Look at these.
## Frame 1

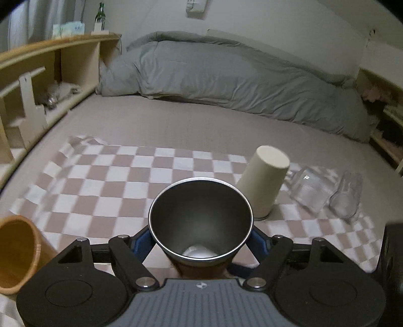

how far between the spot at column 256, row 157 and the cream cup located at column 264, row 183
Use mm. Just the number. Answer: 40
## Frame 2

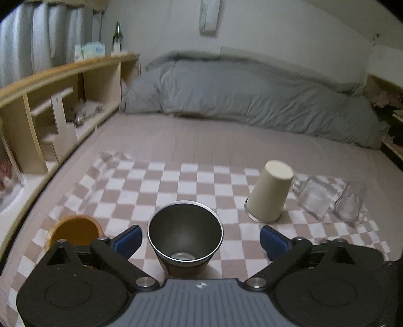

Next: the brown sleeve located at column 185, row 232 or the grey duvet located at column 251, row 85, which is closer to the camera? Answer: brown sleeve
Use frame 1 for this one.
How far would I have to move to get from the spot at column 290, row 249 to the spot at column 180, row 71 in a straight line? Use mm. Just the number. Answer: 903
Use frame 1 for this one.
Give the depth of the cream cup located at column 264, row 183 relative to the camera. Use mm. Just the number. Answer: 265
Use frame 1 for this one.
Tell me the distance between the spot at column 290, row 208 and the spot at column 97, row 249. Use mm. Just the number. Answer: 339
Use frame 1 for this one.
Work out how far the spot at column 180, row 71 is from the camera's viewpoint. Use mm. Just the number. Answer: 775
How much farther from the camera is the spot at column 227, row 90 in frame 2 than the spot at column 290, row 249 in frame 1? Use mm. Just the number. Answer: 819
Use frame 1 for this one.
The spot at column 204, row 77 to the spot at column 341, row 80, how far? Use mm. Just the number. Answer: 1255
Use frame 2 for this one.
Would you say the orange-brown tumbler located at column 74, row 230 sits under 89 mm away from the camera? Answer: No.
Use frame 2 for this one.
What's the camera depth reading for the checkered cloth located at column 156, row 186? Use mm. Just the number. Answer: 401
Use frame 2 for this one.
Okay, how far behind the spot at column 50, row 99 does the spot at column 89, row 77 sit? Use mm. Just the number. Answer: 450
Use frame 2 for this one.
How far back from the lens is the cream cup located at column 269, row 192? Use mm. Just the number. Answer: 320
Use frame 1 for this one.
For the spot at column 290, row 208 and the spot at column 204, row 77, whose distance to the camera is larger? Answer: spot at column 204, row 77
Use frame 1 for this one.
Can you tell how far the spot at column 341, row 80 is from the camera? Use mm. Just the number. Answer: 1072
